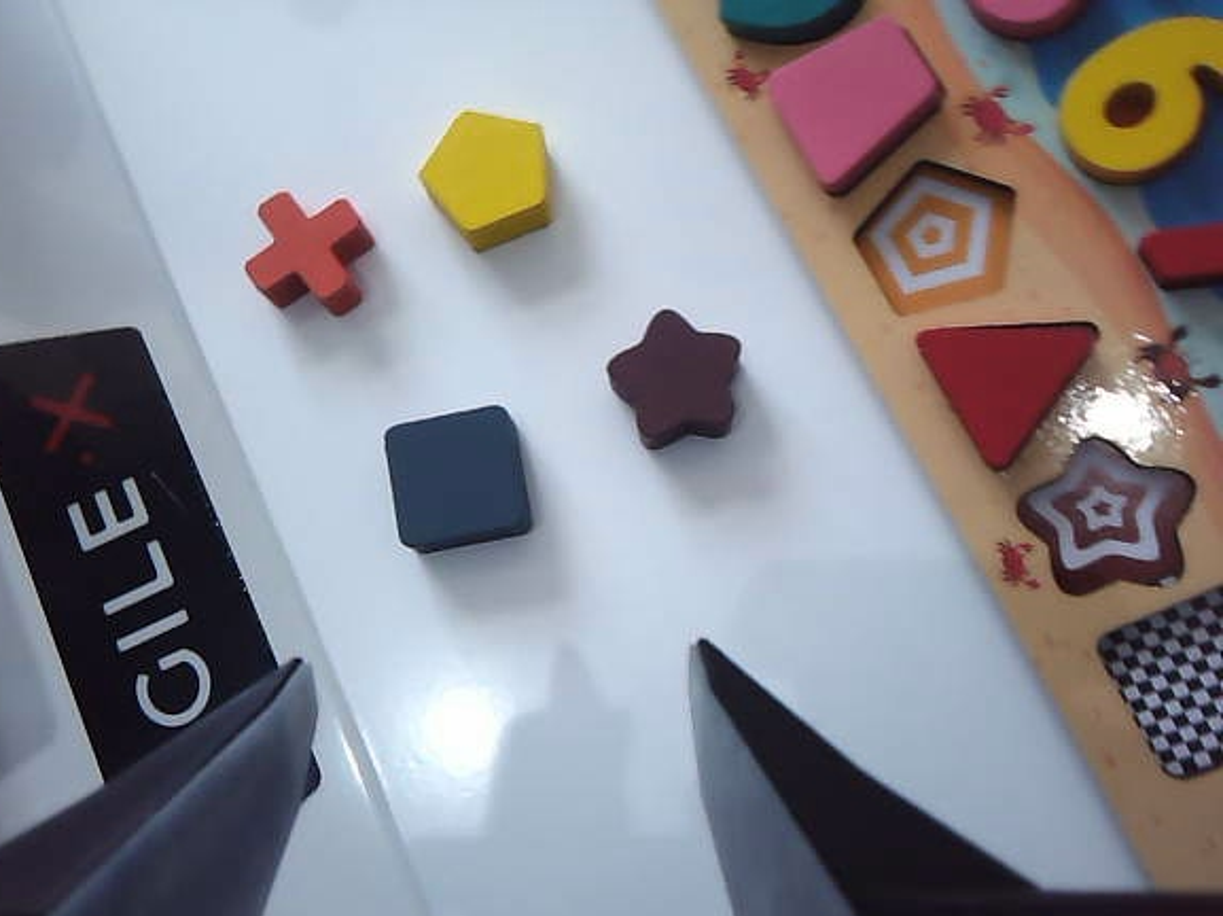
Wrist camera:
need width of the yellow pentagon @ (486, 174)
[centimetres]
3.3
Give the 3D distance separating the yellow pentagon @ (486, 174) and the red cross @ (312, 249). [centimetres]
5.1
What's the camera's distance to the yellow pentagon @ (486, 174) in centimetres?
26.1
